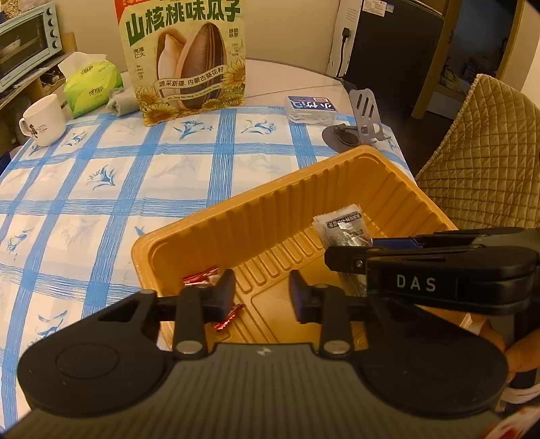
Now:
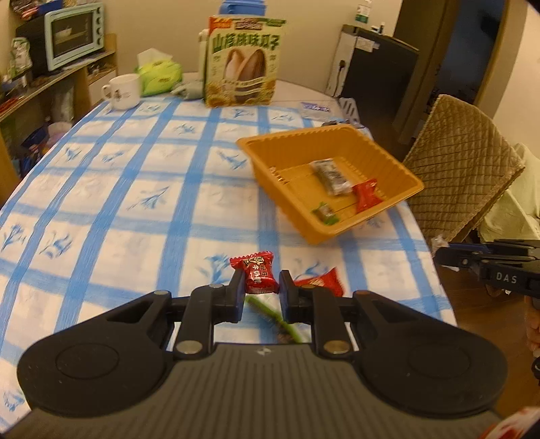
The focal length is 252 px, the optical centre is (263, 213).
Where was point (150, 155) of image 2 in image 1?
[52, 240]
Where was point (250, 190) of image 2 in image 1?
hidden
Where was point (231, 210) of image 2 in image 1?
hidden
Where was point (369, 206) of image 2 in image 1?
hidden
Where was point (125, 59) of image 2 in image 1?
hidden
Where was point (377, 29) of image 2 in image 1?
out of view
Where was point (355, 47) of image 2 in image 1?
[362, 11]
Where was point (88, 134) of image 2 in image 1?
[4, 196]
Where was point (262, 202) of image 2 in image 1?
hidden
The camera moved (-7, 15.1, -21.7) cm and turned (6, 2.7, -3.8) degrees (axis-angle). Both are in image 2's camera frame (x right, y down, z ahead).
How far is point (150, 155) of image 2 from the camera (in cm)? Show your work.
Match in image 1: (52, 240)
Lens distortion: too large to triangulate
Depth by eye ~ 43.7 cm
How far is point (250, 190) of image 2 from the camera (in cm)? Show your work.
Match in image 1: hidden, so can't triangulate
Depth by eye ~ 40.7 cm
